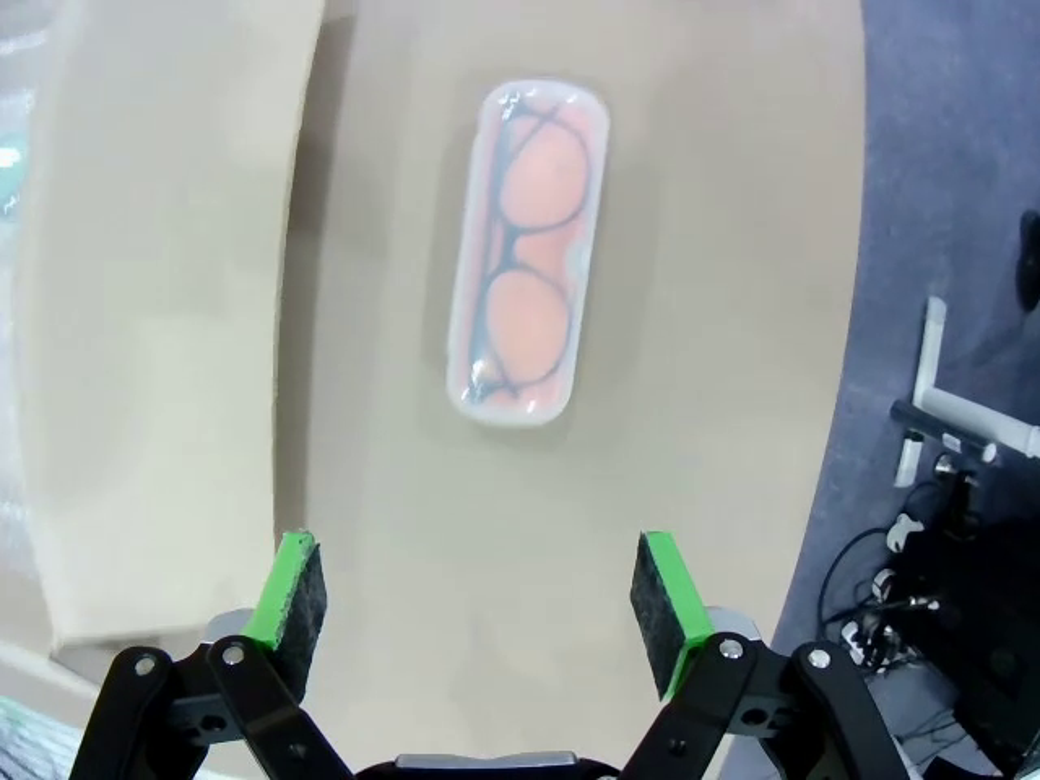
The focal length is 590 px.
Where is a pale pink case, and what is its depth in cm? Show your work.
Pixel: (528, 252)
Opposite edges: (460, 244), (589, 262)
Size in pixels = √((589 − 460)² + (262 − 244)²) = 130 px
Real size ≈ 6.5 cm
Depth = focal length × real size / size in pixels = 590 × 6.5 / 130 = 29.5 cm
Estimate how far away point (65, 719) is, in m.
0.350
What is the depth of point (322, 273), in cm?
28.2
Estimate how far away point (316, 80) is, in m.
0.259
